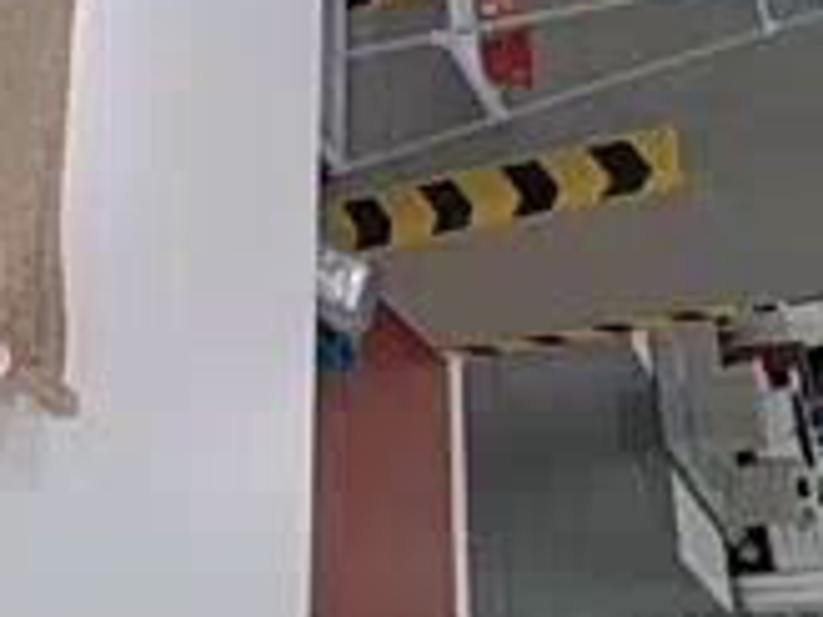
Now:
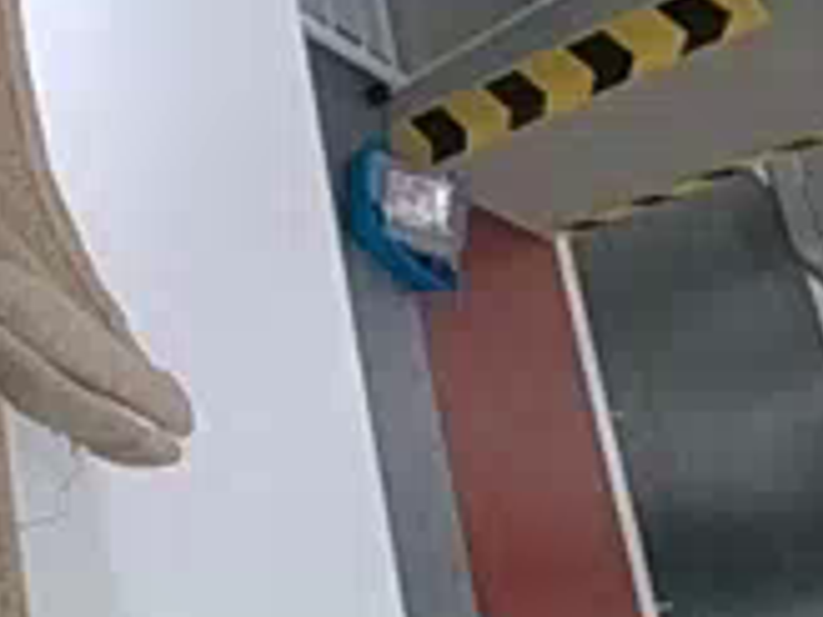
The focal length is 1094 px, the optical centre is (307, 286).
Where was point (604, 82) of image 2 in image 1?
[527, 208]
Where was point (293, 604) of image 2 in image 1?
[238, 321]
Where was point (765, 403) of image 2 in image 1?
[611, 577]
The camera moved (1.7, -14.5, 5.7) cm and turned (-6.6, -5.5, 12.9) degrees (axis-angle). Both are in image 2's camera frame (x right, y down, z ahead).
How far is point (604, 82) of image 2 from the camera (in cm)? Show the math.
Match in image 1: (527, 208)
Lens distortion: small
Corrected for the turn = (527, 208) rotated by (6.6, 5.5, -12.9) degrees = (604, 16)
Parallax in y = 16 − 82 = -66 px
Pixels from centre = 16 − 286 = -270 px
Depth = (focal length × move down − pixels from centre × move ahead) / parallax = (1094 × (-14.5) − (-270) × 5.7) / (-66) = (-15863 − (-1539)) / (-66) = -14324 / (-66) = 217.0 cm
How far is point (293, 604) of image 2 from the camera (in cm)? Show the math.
Match in image 1: (238, 321)
Lens distortion: small
Corrected for the turn = (238, 321) rotated by (6.6, 5.5, -12.9) degrees = (338, 199)
Parallax in y = 199 − 604 = -405 px
Pixels from centre = 199 − 286 = -87 px
Depth = (focal length × move down − pixels from centre × move ahead) / parallax = (1094 × (-14.5) − (-87) × 5.7) / (-405) = (-15863 − (-495.9)) / (-405) = -15367.1 / (-405) = 37.9 cm
